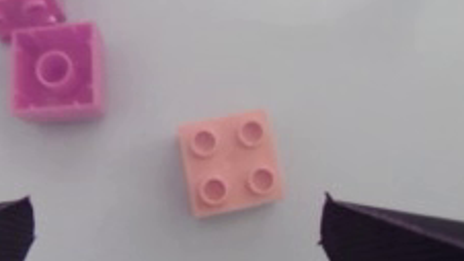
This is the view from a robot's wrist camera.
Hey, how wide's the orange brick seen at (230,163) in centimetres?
3.1
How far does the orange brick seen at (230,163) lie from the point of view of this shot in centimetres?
15.2
